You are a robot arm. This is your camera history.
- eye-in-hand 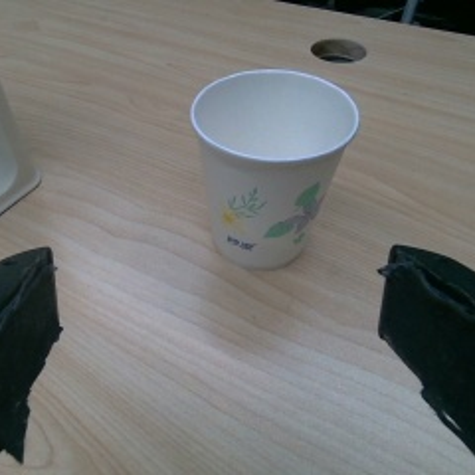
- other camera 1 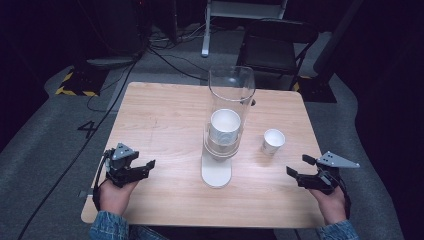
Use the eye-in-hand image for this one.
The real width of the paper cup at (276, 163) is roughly 0.064 meters.
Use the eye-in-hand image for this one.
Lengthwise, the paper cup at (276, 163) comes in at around 0.094 meters.
